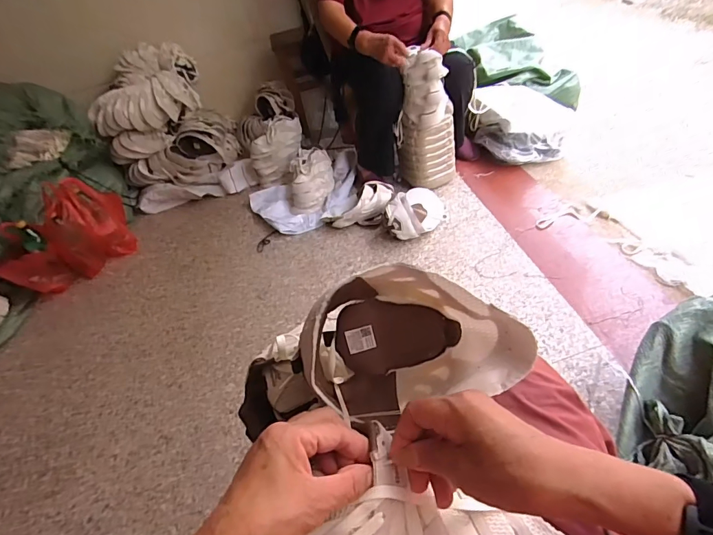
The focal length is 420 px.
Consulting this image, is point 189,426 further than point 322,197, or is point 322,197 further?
point 322,197

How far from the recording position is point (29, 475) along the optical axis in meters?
1.008

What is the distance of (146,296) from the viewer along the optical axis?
1389 millimetres

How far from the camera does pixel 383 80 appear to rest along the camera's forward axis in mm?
1318

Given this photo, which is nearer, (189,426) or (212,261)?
(189,426)

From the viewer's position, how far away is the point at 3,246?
1460 mm

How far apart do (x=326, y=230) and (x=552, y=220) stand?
0.737m

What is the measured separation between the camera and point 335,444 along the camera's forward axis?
30.3 centimetres

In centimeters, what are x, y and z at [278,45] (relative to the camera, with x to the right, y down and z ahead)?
(-32.2, -94.0, 181.1)

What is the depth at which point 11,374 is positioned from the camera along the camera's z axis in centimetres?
125.1

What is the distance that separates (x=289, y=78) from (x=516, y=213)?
3.887ft

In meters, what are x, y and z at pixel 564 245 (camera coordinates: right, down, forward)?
(0.607, -0.065, 1.181)

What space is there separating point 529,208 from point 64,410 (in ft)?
4.709

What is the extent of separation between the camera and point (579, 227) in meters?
1.231

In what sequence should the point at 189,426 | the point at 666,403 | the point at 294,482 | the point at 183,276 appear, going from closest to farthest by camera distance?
1. the point at 294,482
2. the point at 666,403
3. the point at 189,426
4. the point at 183,276

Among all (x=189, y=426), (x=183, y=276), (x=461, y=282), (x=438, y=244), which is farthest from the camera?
(x=183, y=276)

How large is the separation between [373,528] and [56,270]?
1537 millimetres

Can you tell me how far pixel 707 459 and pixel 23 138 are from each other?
203.6 cm

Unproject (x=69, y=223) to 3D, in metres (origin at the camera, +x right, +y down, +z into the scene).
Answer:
(-0.899, -0.141, 1.398)

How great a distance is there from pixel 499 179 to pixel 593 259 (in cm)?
50.4

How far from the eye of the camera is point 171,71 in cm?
173.5

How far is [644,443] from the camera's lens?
0.699 meters

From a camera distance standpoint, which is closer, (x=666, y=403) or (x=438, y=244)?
(x=666, y=403)
